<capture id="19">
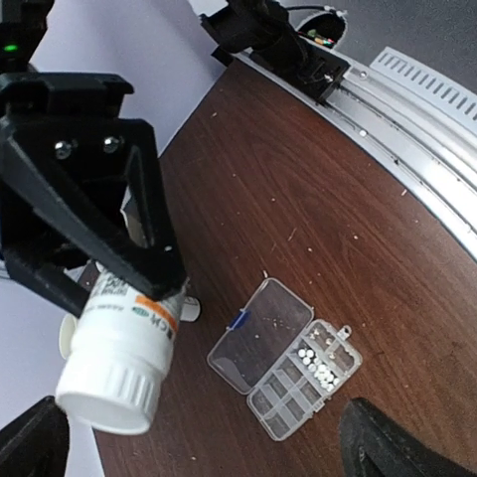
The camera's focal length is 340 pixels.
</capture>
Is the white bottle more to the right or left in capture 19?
Left
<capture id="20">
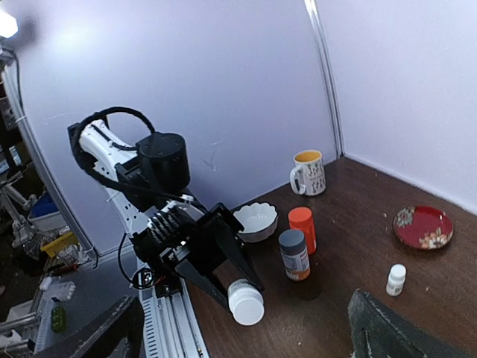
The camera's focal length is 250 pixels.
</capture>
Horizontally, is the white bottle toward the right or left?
Right
